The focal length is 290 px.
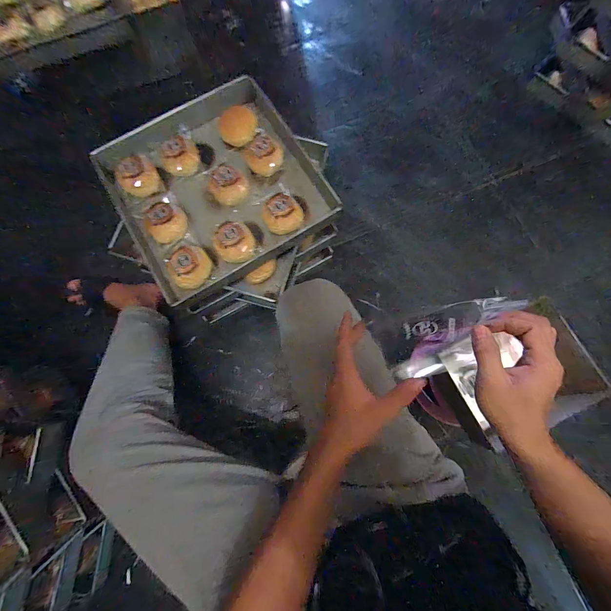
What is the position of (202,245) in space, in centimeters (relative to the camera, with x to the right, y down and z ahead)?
(-23.3, -13.6, 66.1)

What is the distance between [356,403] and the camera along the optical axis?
0.353 metres

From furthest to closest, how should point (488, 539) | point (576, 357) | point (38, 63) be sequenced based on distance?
point (38, 63), point (576, 357), point (488, 539)

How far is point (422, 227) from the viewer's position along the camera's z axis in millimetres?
883

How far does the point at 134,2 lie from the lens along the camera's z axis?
0.889 metres

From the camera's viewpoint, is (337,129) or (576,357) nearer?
(576,357)

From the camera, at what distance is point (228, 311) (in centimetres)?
84.7

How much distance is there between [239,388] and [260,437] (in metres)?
0.145

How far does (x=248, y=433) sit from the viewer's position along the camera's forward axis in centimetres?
79.5

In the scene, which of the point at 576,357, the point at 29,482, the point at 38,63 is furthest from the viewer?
the point at 38,63

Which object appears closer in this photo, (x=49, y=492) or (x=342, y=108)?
(x=49, y=492)

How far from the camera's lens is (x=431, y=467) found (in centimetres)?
41.7

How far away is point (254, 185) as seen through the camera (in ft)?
2.178

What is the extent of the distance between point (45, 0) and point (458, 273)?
140.7 centimetres

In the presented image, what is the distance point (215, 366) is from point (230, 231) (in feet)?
1.302

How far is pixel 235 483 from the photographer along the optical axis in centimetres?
46.6

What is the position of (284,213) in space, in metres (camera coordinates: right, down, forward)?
(-0.044, -0.195, 0.622)

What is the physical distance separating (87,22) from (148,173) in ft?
1.934

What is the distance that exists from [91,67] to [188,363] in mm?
833

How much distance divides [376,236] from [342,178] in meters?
0.222

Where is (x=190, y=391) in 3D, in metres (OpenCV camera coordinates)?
(-0.305, 0.229, 0.774)

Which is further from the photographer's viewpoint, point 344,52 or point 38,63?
point 344,52

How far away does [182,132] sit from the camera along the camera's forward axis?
2.202 feet
